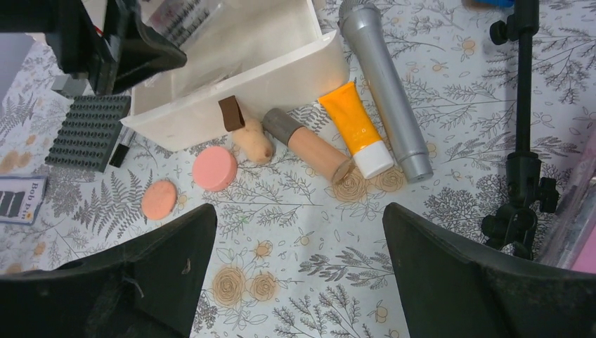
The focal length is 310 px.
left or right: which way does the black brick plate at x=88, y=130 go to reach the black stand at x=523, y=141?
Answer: right
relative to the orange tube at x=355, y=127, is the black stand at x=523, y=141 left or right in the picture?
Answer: right
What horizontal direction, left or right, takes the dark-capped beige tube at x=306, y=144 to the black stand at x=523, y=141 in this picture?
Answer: right
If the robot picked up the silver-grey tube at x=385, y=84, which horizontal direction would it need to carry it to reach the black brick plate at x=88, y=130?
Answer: left
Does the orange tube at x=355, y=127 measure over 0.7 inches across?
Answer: yes
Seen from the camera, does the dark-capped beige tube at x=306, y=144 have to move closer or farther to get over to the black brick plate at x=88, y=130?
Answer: farther
